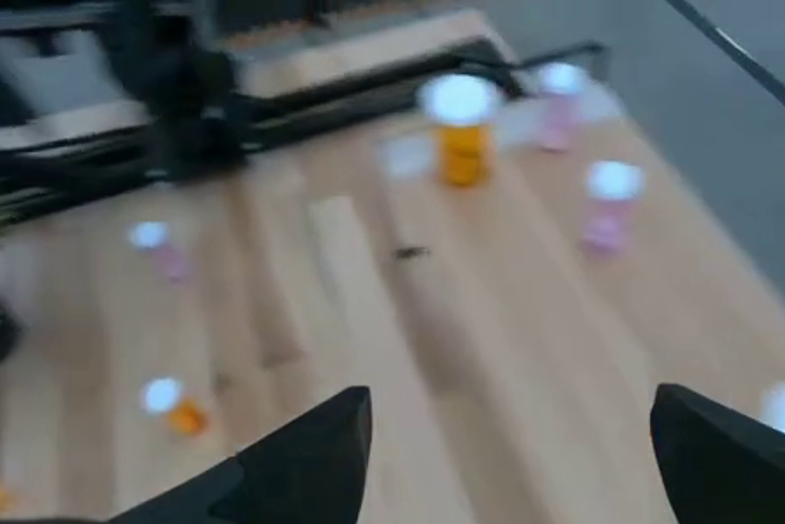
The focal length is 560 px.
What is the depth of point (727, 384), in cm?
32.5
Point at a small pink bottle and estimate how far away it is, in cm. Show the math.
Location: (561, 75)
Opposite edges: (561, 63), (561, 149)
Span in pixels = 149 - 63 = 86 px
Physical span ~ 6.3 cm
Distance = focal length * physical span / span in pixels = 560 * 6.3 / 86 = 41.0 cm
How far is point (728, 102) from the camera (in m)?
1.950
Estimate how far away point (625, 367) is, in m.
0.333
